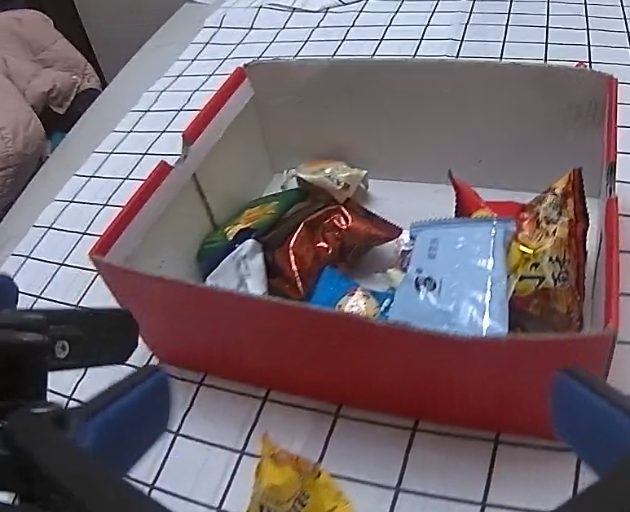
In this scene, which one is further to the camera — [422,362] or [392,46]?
[392,46]

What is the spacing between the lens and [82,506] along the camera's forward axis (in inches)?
2.58

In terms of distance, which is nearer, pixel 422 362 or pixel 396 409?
pixel 422 362

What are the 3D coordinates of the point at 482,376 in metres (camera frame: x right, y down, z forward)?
(0.076, 0.056, 0.269)

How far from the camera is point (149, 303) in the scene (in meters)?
0.34

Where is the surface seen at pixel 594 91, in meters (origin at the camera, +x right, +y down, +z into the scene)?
(0.184, -0.108, 0.361)

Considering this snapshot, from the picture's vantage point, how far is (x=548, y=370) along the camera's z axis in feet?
0.82

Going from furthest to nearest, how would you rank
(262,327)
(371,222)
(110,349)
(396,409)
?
(371,222) → (396,409) → (262,327) → (110,349)

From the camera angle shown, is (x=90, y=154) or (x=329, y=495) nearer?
(x=329, y=495)

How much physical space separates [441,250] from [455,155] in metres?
0.15

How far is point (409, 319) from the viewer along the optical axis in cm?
29.3

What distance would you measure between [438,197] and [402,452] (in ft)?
0.69

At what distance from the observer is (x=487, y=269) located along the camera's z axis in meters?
0.30

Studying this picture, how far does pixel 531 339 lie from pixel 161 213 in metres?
0.25

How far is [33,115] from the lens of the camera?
104.4 centimetres

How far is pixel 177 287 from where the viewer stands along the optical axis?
306mm

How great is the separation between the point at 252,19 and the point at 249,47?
0.07m

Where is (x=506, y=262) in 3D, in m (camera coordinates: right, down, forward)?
(0.099, 0.004, 0.306)

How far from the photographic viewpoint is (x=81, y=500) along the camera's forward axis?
0.07 m

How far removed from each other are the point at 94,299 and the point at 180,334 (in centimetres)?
14.5

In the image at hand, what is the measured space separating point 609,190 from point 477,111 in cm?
14.3

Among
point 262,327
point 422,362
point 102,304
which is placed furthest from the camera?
point 102,304

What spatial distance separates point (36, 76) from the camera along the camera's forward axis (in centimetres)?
109.0
